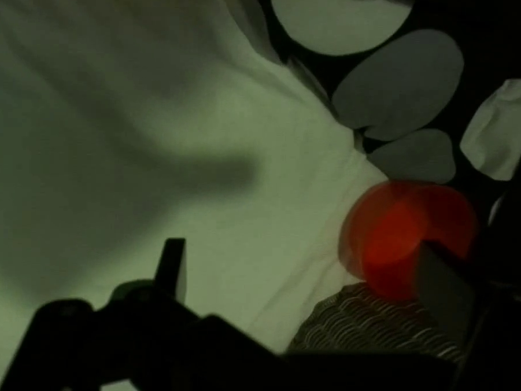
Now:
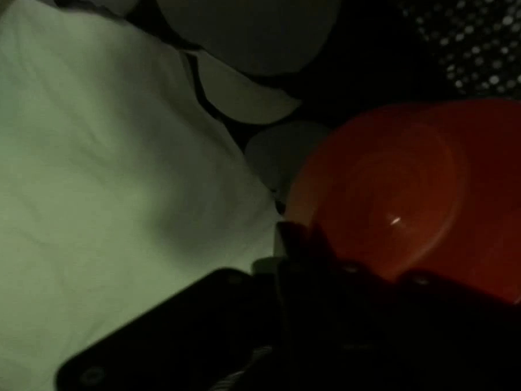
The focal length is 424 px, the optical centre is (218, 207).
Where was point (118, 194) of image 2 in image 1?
[178, 194]
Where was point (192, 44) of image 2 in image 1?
out of view
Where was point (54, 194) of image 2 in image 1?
[97, 221]
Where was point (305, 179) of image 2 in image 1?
moved
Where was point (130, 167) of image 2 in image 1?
[186, 155]
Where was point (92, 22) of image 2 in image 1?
out of view
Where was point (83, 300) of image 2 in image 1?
hidden
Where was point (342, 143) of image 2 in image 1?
moved
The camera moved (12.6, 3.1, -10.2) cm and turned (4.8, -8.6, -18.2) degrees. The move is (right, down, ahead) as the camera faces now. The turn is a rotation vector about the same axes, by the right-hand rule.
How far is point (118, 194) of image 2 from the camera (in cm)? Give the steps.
In image 1: (178, 194)
Lens distortion: small
Without the rotation = (178, 194) rotated by (-4.8, 8.6, 18.2) degrees = (241, 227)
Shift in x = 241 − 118 = 123 px
Pixels from centre = 241 − 218 = 23 px
Depth = (focal length × move right − pixels from centre × move ahead) ÷ shift = (424 × 12.6 − 23 × (-10.2)) ÷ 123 = (5342.4 − (-234.6)) ÷ 123 = 5577 ÷ 123 = 45.3 cm
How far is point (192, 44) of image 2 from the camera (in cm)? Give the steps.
In image 1: out of view, so can't triangulate
Estimated depth ≈ 31.0 cm
